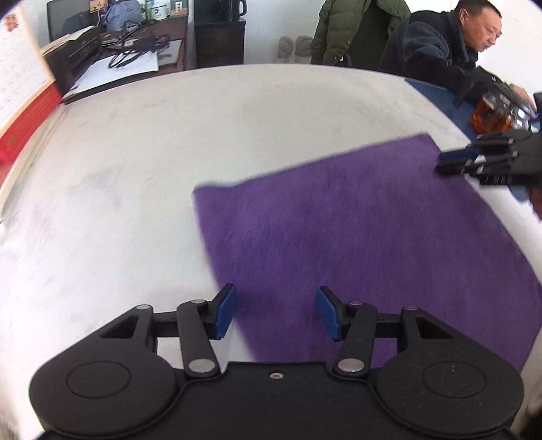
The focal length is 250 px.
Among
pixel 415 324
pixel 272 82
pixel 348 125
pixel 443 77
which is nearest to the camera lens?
pixel 415 324

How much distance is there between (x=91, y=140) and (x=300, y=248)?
305mm

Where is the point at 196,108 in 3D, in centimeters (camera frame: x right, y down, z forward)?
(-10.8, -16.5, 29.7)

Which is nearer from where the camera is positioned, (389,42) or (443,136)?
(443,136)

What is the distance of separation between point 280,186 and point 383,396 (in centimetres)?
19.7

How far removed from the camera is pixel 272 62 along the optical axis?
5.203 ft

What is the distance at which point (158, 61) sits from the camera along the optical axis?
472mm

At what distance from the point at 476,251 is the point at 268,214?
0.724 ft

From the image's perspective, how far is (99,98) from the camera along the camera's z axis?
1.063 feet

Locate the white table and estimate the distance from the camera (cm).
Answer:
[169, 142], 25.5 cm

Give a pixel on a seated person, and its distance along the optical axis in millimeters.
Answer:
(436, 43), 524 millimeters

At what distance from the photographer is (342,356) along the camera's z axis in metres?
0.064

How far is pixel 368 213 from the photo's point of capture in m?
0.216

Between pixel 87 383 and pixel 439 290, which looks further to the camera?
pixel 439 290

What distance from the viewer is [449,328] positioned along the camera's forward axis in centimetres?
6.8

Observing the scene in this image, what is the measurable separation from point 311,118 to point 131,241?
0.254 metres

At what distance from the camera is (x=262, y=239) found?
0.192 metres

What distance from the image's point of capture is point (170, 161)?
23.8 cm

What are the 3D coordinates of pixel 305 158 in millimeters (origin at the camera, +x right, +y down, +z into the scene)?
(30, -77, 255)
